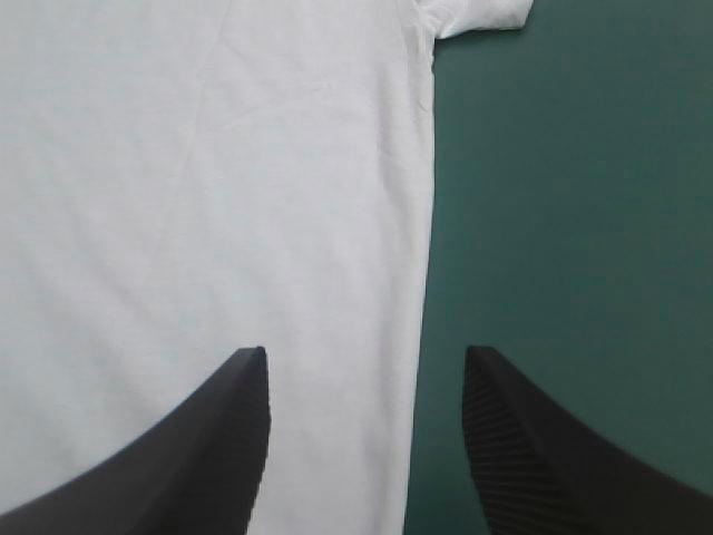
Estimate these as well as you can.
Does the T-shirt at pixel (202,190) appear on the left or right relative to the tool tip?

Left.

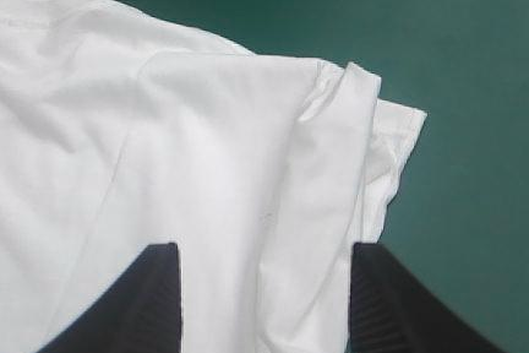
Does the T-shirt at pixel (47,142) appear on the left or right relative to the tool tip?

Left.

